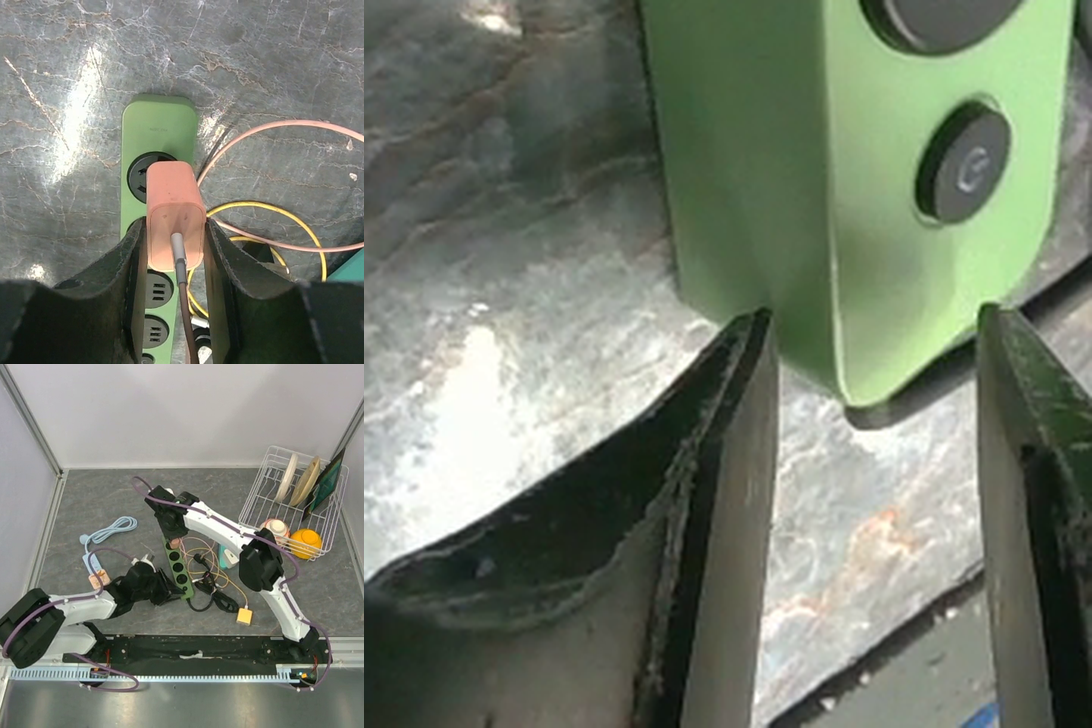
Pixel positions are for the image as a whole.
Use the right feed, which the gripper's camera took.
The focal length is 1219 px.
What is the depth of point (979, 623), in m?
0.309
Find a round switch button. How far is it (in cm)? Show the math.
Pixel: (963, 171)
Opposite edges: (931, 214), (998, 114)
Span in pixels = sqrt((998 - 931)^2 + (214 - 114)^2) = 120 px
Real span: about 1.4 cm
Depth = focal length * real span / span in pixels = 1219 * 1.4 / 120 = 14.2 cm
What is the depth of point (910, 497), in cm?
24.8
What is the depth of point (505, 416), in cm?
14.7
